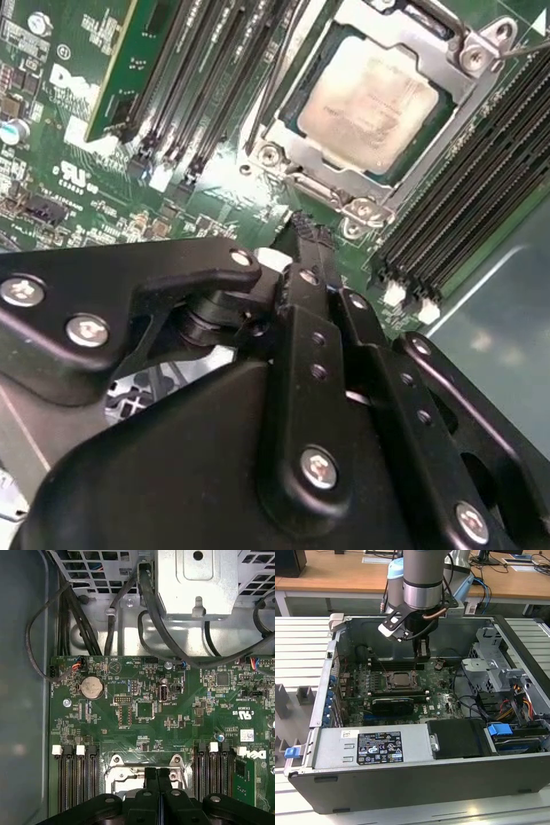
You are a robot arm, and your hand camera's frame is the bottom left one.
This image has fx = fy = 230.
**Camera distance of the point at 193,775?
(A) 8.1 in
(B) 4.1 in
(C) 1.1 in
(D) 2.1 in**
(A) 8.1 in

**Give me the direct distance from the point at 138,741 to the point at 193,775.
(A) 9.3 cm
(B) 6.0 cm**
(B) 6.0 cm

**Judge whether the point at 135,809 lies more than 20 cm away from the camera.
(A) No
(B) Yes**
(A) No

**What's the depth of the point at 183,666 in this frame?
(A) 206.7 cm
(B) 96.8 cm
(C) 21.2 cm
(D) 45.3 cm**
(C) 21.2 cm

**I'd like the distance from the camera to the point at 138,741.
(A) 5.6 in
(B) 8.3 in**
(B) 8.3 in

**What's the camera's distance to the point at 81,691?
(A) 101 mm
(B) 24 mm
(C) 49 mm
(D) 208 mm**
(D) 208 mm

